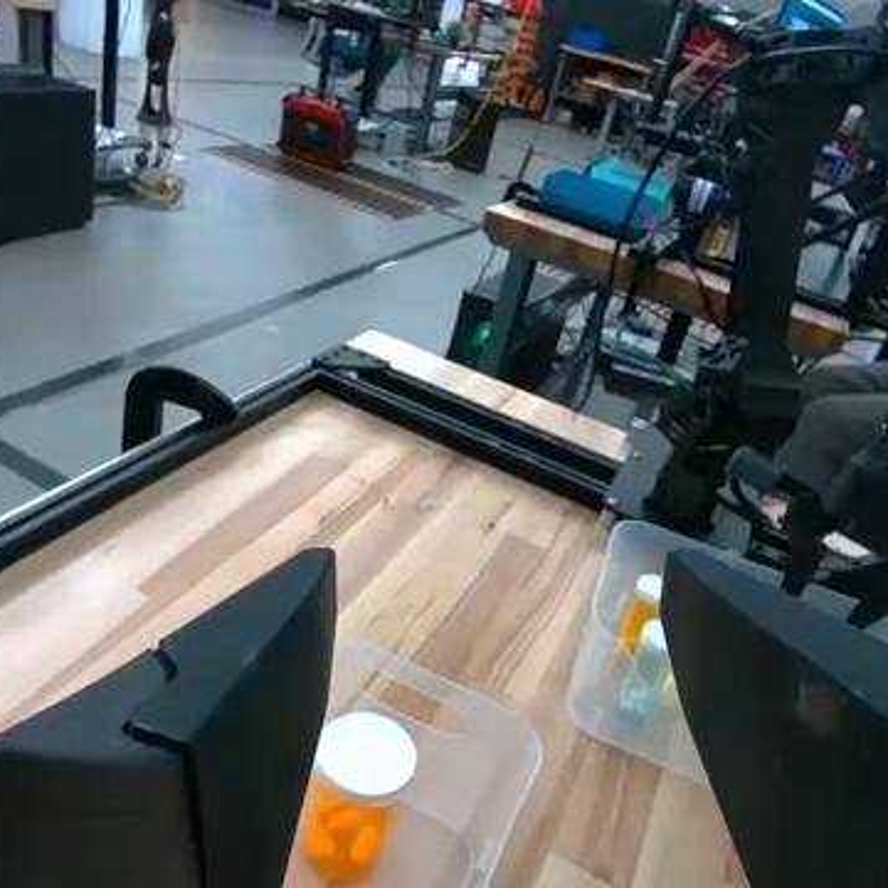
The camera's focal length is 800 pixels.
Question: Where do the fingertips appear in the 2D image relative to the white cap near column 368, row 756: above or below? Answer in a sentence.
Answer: In the 2D image, the fingertips are above the white cap near column 368, row 756.

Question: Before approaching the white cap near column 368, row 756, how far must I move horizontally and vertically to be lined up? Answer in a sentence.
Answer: Slide 1.7 in to the left and 7.6 in down.

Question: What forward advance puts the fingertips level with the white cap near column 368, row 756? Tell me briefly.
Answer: 7.5 in or so.

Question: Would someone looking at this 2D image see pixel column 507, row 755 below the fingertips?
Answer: Yes.

